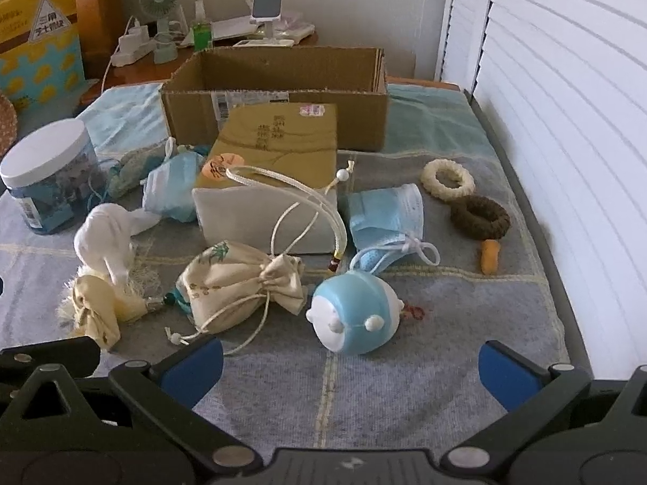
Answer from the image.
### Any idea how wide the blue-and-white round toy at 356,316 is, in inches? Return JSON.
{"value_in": 1.9}

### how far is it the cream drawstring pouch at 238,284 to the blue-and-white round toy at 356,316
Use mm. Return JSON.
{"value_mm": 72}

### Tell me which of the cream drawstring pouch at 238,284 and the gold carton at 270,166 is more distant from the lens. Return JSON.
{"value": "gold carton"}

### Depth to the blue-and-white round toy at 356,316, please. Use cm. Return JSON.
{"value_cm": 20.0}

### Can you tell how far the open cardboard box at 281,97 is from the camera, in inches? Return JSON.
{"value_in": 13.5}

